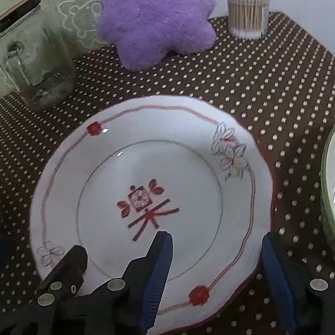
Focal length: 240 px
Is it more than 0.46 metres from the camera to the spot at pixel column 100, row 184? No
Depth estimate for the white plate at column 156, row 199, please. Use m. It's about 0.176 metres away.
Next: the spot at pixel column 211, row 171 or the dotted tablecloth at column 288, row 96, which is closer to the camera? The spot at pixel column 211, row 171 is closest.
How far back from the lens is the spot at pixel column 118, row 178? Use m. About 0.192 metres from the camera.
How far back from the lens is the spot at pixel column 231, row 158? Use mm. Approximately 159 millimetres.
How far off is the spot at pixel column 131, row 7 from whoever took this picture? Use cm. It's 21.7 centimetres away.
